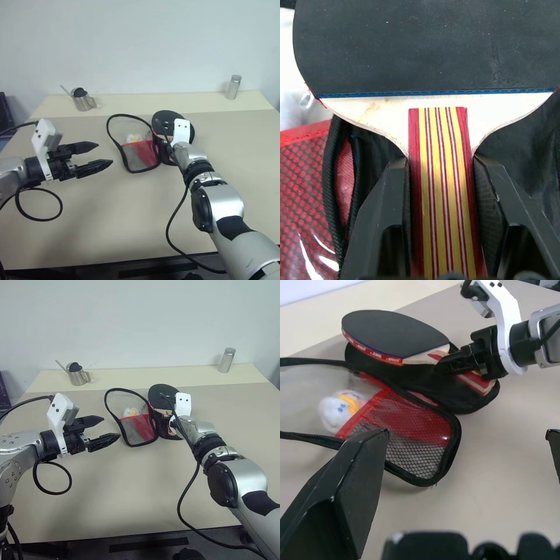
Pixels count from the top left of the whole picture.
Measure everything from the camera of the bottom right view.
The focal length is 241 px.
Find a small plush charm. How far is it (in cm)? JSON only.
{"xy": [340, 406], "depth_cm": 25.9}
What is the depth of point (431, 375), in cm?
32.7
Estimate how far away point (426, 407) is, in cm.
29.7
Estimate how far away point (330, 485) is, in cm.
6.0
